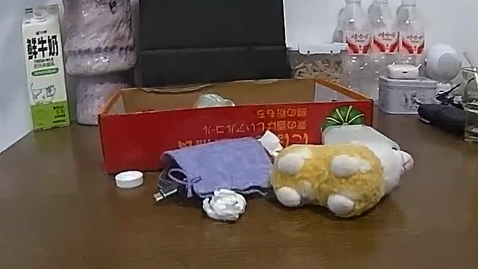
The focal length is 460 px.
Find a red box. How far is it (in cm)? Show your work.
Location: (144, 122)
Edges: (100, 132), (372, 113)
Size in the image = sqrt((372 - 100)^2 + (132 - 113)^2) = 273 px
Actual size: about 32.4 cm
Distance from the camera = focal length * actual size / size in the image = 460 * 32.4 / 273 = 54.6 cm
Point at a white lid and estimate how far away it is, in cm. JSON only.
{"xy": [127, 178], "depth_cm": 48.9}
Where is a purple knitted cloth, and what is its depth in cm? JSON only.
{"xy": [237, 164], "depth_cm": 45.5}
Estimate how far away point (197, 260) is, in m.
0.338
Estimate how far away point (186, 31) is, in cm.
76.7
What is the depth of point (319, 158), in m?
0.388
